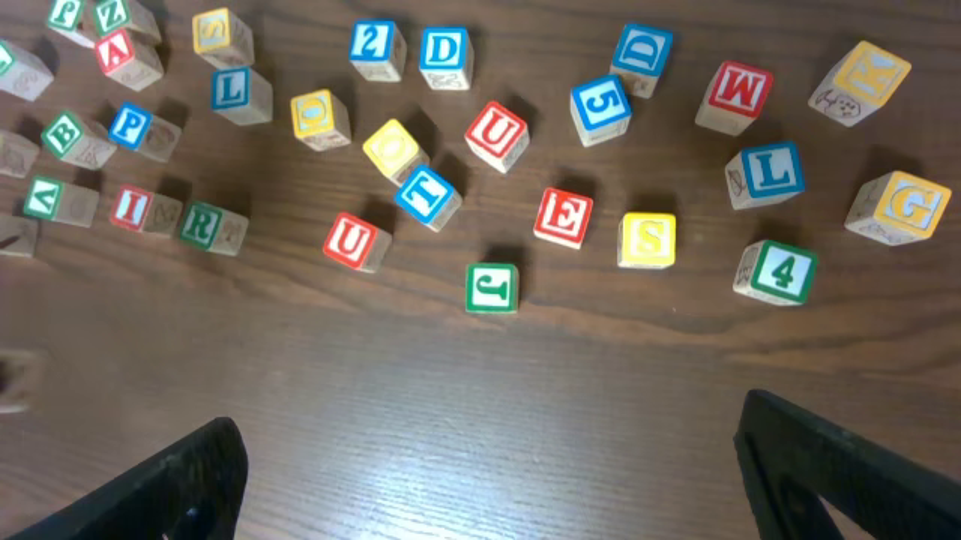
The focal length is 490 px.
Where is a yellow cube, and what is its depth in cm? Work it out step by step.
Location: (649, 230)
Edge pixels: (619, 240), (674, 240)
Size in pixels = 674 - 619 = 55 px
Real size ≈ 3.2 cm
Distance = focal length × real size / size in pixels = 490 × 3.2 / 55 = 28.5 cm
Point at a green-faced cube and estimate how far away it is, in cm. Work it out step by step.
Location: (491, 278)
Edge pixels: (466, 288), (517, 288)
Size in pixels = 517 - 466 = 51 px
Real size ≈ 3.2 cm
Distance = focal length × real size / size in pixels = 490 × 3.2 / 51 = 30.7 cm
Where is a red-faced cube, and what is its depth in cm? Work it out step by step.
Location: (565, 207)
Edge pixels: (556, 242), (570, 194)
Size in pixels = √((570 - 556)² + (242 - 194)²) = 50 px
Real size ≈ 3.1 cm
Distance = focal length × real size / size in pixels = 490 × 3.1 / 50 = 30.4 cm
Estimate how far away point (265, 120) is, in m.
0.37
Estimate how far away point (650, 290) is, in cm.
31.5
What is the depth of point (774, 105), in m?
0.31
